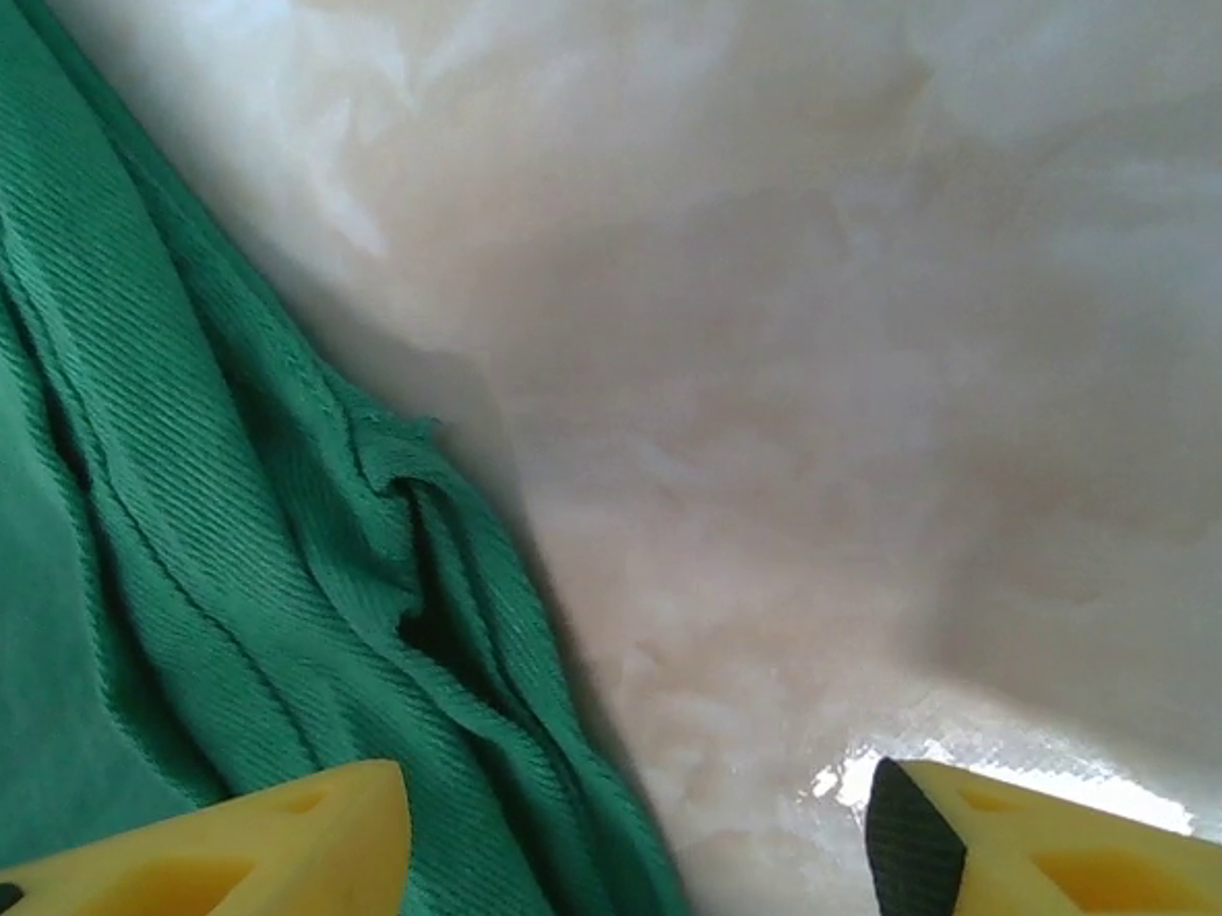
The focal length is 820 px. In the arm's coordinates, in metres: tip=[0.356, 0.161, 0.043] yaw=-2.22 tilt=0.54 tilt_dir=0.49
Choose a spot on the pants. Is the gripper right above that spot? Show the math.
Pants: at (288, 546)
Going straight down, the gripper lands at: (748, 684)
Error right in the image ~ -0.073 m
Error up in the image ~ 0.016 m
Image right, in the arm's axes = (cos(yaw), sin(yaw)) = (cos(-2.22), sin(-2.22)) = (-0.605, -0.797)
Image up, in the arm's axes = (-sin(yaw), cos(yaw)) = (0.797, -0.605)
Move = error right * image right + error up * image up = -0.073 * (-0.605, -0.797) + 0.016 * (0.797, -0.605) = (0.057, 0.049) m
Goal = tip + move = (0.356, 0.161) + (0.057, 0.049) = (0.413, 0.210) m
Length of the move = sqrt(0.057**2 + 0.049**2) = 0.075 m
Lined up (within 0.02 m)? 0.075 >= 0.02, so no
